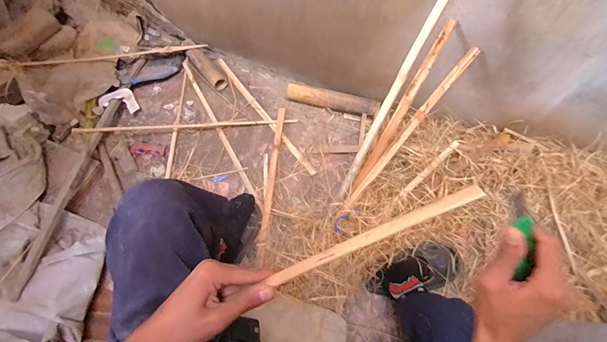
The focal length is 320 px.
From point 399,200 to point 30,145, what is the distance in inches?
47.44

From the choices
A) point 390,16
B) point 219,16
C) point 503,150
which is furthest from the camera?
point 219,16

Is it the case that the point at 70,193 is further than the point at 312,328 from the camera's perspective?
Yes

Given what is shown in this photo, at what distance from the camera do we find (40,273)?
2.831ft

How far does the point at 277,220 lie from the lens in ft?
3.289

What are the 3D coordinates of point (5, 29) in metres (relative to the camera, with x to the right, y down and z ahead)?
(-1.091, -0.516, 1.159)

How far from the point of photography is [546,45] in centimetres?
75.2

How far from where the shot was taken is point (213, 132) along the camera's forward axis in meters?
1.136

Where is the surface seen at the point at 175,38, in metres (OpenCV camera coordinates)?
(-0.523, -0.540, 1.292)

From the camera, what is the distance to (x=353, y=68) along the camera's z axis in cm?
108.6

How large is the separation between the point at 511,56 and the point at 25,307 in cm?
144.8

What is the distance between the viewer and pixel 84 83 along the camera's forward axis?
3.703 feet

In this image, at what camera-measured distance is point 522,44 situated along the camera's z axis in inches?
30.50

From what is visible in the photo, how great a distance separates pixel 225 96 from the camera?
119.5cm

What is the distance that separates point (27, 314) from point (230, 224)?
1.898ft

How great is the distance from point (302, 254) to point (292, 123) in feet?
1.612

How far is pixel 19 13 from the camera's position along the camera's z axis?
1.208 m

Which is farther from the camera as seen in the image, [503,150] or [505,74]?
[503,150]

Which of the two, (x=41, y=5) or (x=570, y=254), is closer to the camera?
(x=570, y=254)

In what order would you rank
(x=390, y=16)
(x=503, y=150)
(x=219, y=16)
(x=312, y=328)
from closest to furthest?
(x=312, y=328), (x=390, y=16), (x=503, y=150), (x=219, y=16)

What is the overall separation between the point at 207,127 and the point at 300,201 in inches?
17.10

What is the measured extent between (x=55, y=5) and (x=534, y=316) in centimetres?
178.1

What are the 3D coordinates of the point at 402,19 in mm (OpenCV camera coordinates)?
(259, -396, 828)
